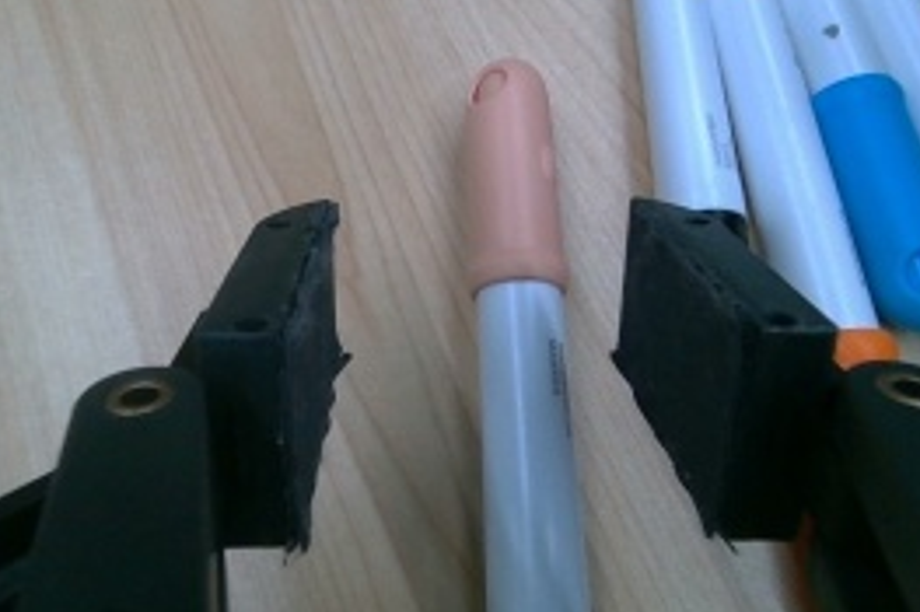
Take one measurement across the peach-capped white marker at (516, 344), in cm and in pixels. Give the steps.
True span ≈ 1.4 cm
Edge pixels: (476, 347), (563, 341)
Apparent span = √((563 − 476)² + (347 − 341)²) = 87 px
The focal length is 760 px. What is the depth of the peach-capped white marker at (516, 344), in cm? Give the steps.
Distance = focal length × true span / apparent span = 760 × 1.4 / 87 = 12.2 cm
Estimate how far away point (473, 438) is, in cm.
12.9
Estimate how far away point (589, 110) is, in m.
0.158
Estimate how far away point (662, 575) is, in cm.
11.9
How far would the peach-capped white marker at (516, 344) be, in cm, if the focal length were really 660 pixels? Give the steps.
Distance = focal length × true span / apparent span = 660 × 1.4 / 87 = 10.6 cm
